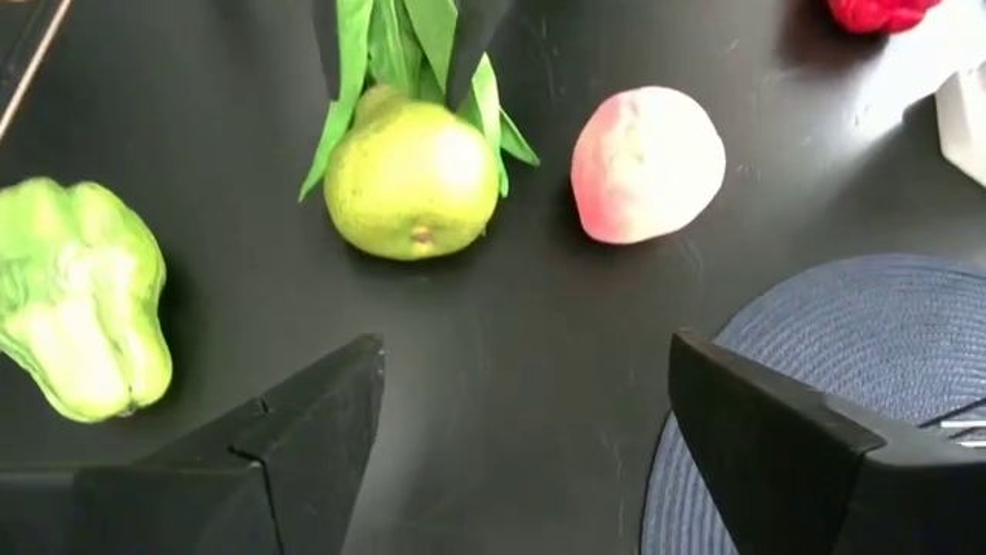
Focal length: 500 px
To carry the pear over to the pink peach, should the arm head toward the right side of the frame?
yes

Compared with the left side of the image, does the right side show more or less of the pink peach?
more

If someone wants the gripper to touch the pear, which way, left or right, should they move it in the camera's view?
left

